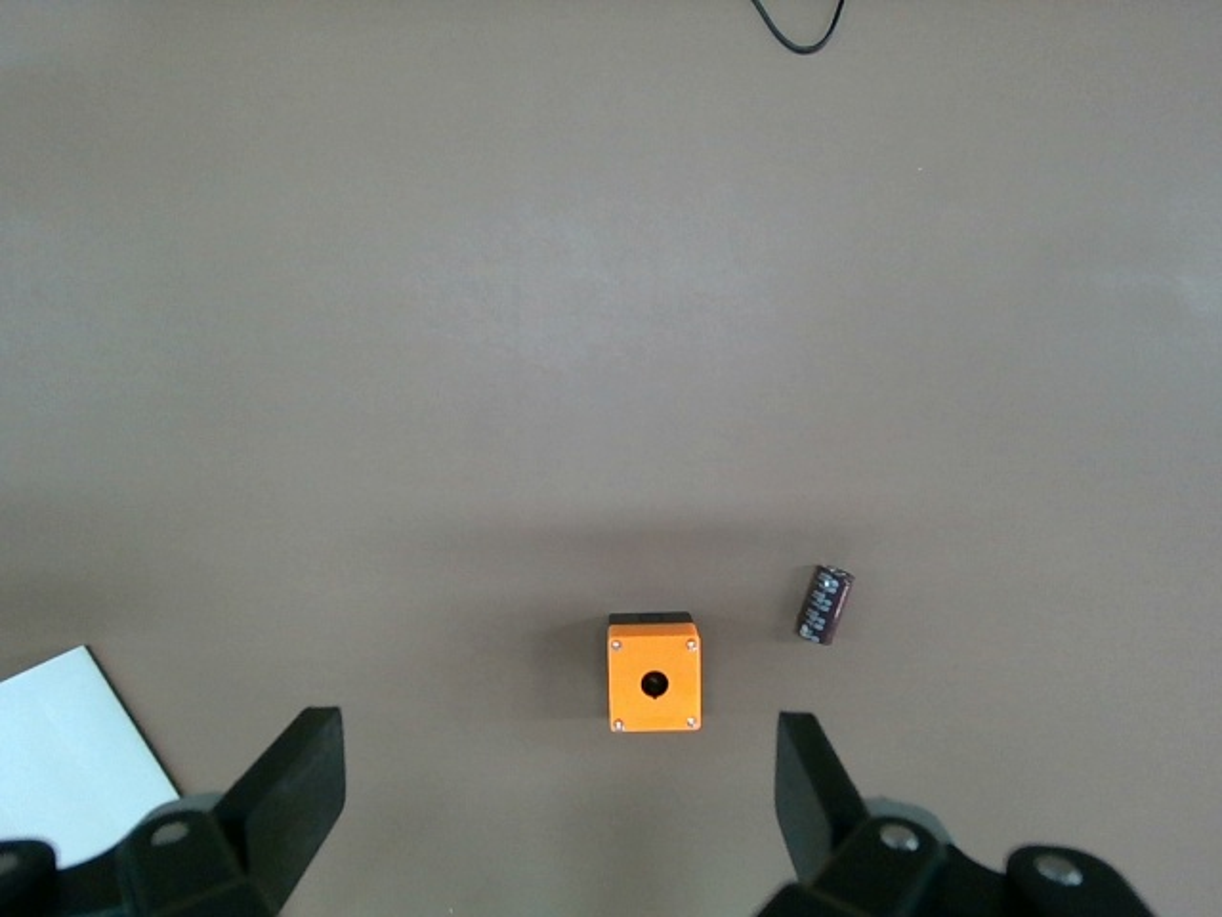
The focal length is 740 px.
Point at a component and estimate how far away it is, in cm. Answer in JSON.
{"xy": [829, 583], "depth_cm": 61.6}
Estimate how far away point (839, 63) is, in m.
0.59
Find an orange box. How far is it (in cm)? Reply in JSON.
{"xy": [655, 648], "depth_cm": 58.2}
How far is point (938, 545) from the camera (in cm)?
63.4
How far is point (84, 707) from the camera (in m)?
0.60
